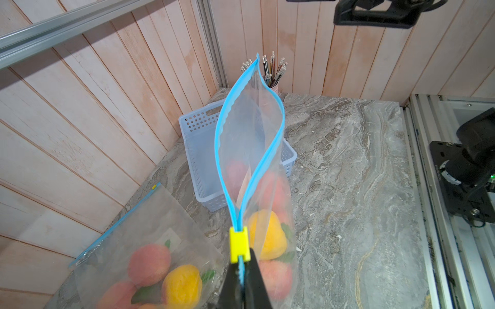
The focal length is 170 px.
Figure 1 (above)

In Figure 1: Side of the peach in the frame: left.
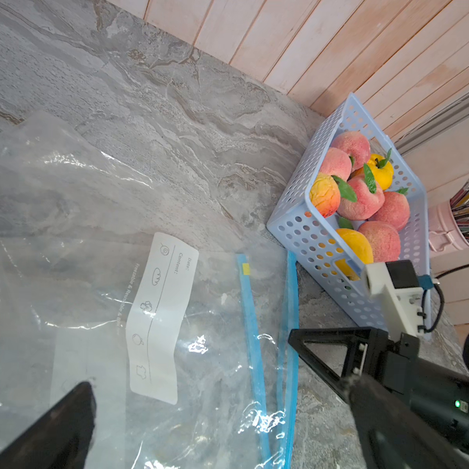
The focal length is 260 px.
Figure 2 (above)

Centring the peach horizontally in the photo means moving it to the left.
